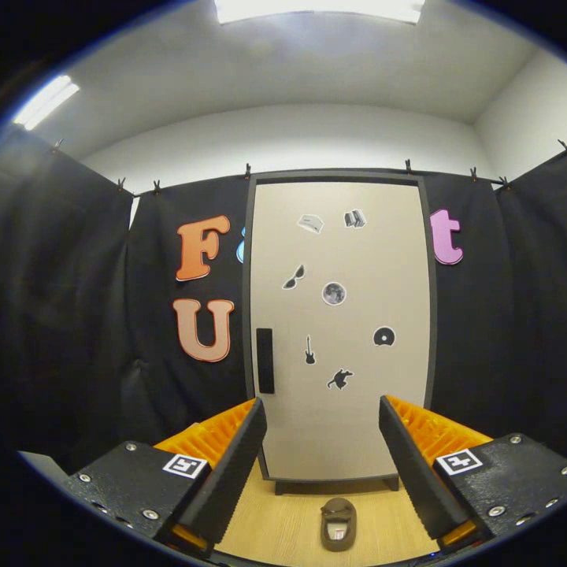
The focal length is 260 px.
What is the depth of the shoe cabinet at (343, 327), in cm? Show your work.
Actual size ≈ 35.8 cm
Endpoints: (248, 327), (435, 327)
Size in pixels = 435 - 248 = 187 px
Distance = focal length · actual size / size in pixels = 260 · 35.8 / 187 = 49.8 cm
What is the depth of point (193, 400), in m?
0.972
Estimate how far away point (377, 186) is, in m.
0.483
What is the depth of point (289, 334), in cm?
46.8
